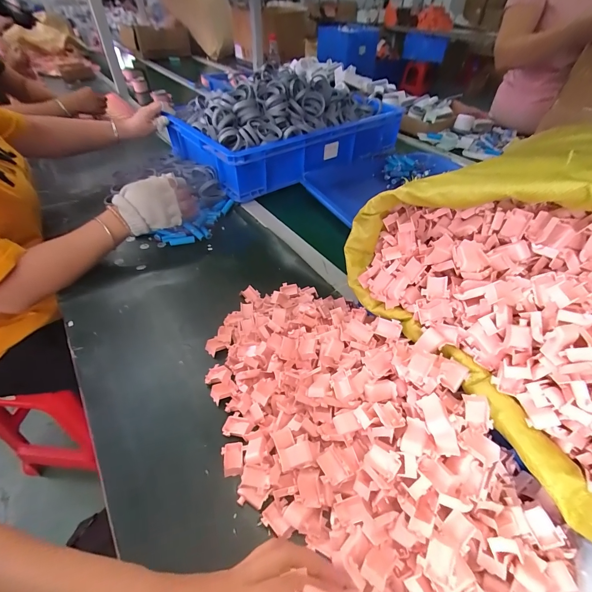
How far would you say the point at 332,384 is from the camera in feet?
1.177

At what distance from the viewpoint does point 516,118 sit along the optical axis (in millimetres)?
1120

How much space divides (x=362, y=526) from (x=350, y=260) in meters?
0.292

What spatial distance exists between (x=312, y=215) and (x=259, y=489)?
1.912ft

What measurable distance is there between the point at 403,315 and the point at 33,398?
0.897 meters

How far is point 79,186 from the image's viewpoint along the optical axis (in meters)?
0.924

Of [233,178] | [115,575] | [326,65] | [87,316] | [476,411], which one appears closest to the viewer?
[115,575]

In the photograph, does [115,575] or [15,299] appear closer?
[115,575]

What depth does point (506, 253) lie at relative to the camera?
12.71 inches

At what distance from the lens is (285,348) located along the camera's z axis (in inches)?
16.42

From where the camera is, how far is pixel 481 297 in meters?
0.317

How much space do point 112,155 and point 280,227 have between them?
0.558 metres

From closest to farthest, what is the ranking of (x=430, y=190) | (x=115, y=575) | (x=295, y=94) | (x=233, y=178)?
(x=115, y=575) → (x=430, y=190) → (x=233, y=178) → (x=295, y=94)

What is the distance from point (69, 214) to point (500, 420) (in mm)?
901

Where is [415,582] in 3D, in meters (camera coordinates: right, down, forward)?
(0.096, 0.230, 0.255)

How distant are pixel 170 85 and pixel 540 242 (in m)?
2.102

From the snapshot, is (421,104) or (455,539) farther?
(421,104)

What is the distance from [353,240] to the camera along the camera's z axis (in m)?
0.421

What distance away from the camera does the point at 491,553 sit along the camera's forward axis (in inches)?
10.37

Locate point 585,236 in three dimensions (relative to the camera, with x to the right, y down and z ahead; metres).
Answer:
(0.271, -0.056, 0.297)

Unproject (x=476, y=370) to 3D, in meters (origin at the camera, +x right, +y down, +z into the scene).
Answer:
(0.185, 0.076, 0.325)

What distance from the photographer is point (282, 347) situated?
41.5 cm

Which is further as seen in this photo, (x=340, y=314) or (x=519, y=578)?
(x=340, y=314)
